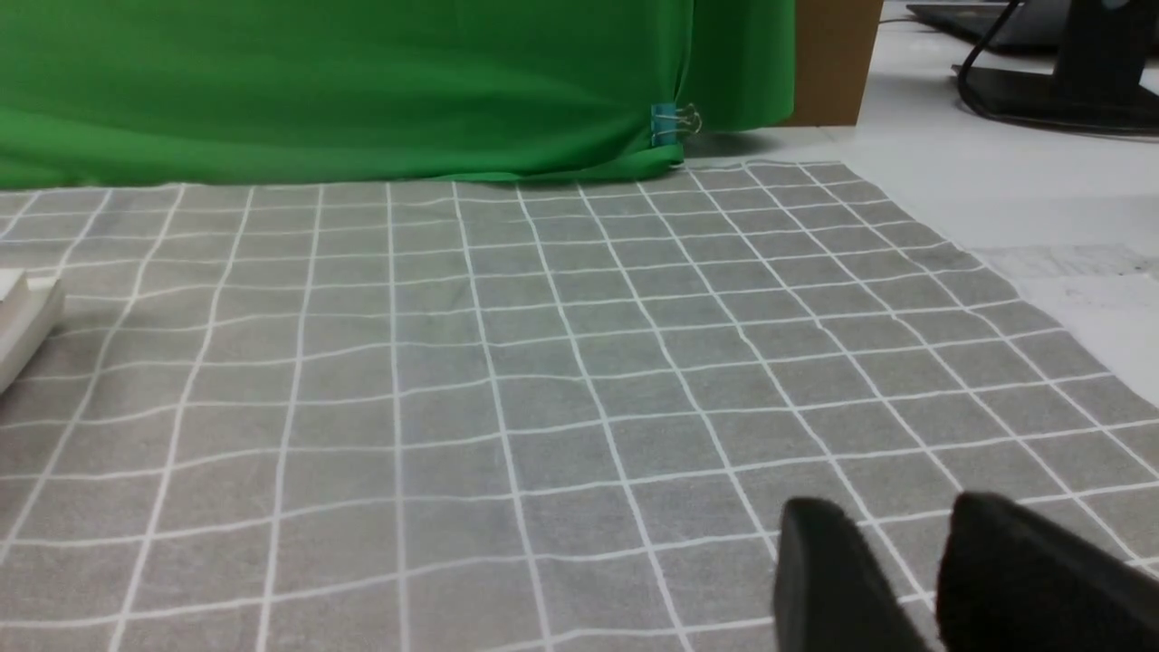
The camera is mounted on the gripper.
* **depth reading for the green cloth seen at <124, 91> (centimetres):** 54.6
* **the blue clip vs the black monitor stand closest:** blue clip
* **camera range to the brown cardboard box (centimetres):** 68.5
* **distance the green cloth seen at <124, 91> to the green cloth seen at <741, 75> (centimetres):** 43.0
